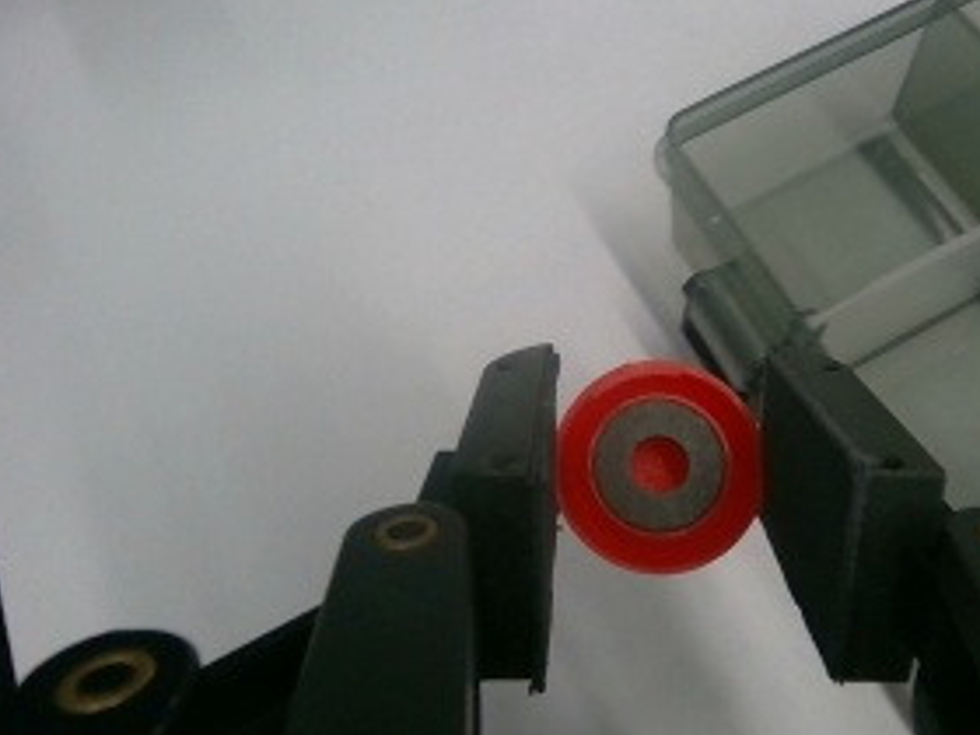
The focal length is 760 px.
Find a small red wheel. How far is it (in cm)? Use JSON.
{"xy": [659, 442], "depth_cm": 9.0}
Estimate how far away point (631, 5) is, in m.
0.209
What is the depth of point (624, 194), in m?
0.188
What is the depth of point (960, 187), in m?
0.174
